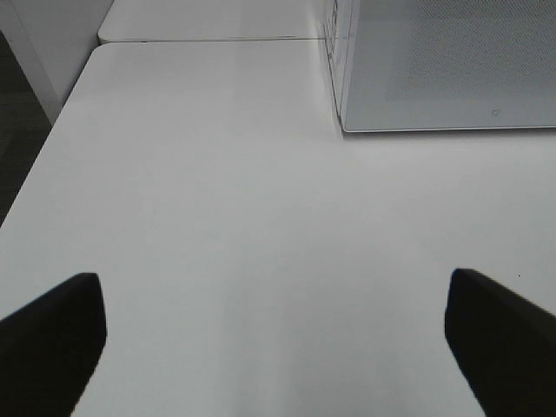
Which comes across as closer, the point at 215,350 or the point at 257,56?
the point at 215,350

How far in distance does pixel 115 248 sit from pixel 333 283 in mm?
210

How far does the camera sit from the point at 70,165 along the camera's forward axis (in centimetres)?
49.4

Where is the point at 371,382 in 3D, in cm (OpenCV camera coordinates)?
(7.2, 14.6, 32.7)

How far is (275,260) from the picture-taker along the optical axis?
402 mm

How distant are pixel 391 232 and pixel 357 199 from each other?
51mm

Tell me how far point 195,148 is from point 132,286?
185mm

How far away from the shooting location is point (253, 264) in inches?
15.71

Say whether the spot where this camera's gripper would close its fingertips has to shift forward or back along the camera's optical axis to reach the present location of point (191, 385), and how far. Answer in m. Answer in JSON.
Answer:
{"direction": "forward", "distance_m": 0.207}

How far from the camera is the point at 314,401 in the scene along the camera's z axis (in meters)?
0.32

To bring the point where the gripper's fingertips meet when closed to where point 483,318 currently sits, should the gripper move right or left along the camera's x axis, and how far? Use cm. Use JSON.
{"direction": "right", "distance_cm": 5.0}

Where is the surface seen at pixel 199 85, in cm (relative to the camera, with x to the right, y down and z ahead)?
(-10.6, -14.4, 59.4)

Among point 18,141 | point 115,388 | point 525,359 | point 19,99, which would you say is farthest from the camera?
point 19,99

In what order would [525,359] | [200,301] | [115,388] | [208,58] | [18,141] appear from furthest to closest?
[18,141] > [208,58] > [200,301] > [115,388] > [525,359]

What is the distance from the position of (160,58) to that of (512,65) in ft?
1.52

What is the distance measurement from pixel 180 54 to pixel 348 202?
1.210 feet

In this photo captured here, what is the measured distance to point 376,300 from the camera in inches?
14.66

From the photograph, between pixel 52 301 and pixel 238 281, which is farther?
pixel 238 281

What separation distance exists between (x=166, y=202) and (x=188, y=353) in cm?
16.5

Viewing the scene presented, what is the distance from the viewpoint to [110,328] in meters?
0.36

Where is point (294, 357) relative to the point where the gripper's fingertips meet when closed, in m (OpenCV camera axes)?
(0.014, 0.101, 0.220)

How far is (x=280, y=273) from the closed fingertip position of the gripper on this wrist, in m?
0.28

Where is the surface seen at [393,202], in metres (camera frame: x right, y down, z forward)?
(0.122, 0.014, 0.446)

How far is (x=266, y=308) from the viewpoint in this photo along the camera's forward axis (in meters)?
0.37

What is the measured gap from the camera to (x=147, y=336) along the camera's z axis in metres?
0.35

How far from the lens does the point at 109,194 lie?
0.46 metres
